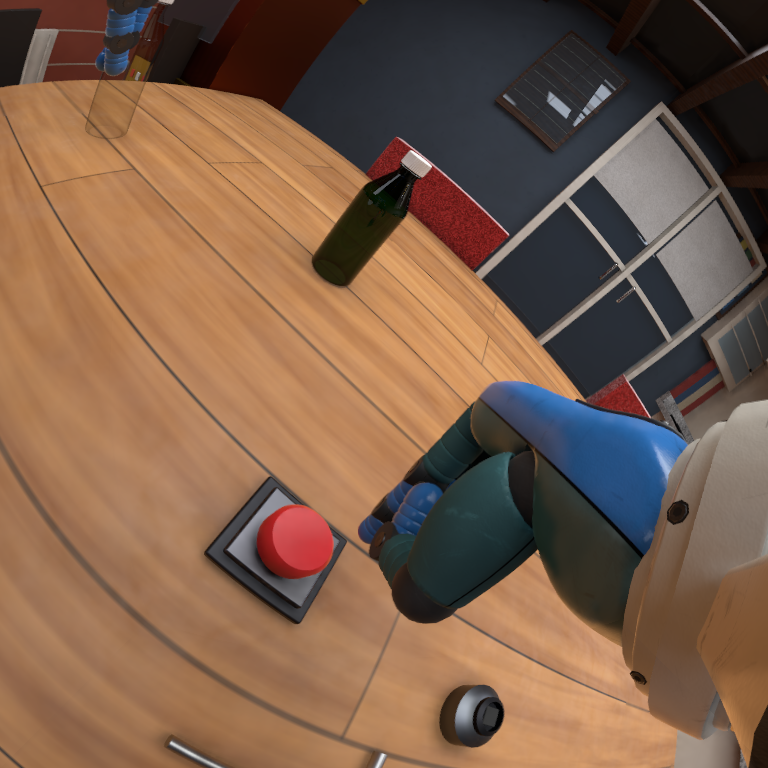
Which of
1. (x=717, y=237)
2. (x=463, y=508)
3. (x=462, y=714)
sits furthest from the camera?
(x=717, y=237)

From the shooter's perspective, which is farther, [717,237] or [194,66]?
[717,237]

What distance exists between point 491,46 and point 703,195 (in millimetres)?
2186

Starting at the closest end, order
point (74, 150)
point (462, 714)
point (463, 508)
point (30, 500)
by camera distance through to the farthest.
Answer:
point (463, 508) → point (30, 500) → point (462, 714) → point (74, 150)

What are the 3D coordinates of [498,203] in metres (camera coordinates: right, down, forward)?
(0.975, -1.538, 2.592)

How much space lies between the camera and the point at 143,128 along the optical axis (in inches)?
13.70

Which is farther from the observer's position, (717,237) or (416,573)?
(717,237)

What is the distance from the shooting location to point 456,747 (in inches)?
6.22

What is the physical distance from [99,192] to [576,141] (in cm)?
316.3

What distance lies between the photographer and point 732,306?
6.652ft

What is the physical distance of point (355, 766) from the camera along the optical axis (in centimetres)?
12.1

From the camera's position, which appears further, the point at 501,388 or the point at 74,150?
the point at 74,150

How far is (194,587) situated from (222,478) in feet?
0.24

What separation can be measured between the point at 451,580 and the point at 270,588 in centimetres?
13.4

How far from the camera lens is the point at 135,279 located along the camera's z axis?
9.06 inches

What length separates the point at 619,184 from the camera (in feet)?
6.60

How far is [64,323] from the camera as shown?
17.0 cm

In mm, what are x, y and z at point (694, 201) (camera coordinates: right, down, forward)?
(2548, -1497, 1767)

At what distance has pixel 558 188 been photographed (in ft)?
7.65

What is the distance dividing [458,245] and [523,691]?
3.011 feet

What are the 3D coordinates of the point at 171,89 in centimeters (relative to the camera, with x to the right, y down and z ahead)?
(-49.1, -68.0, 49.2)

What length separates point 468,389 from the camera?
1.546 ft

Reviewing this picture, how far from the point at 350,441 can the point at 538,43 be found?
3.46 metres
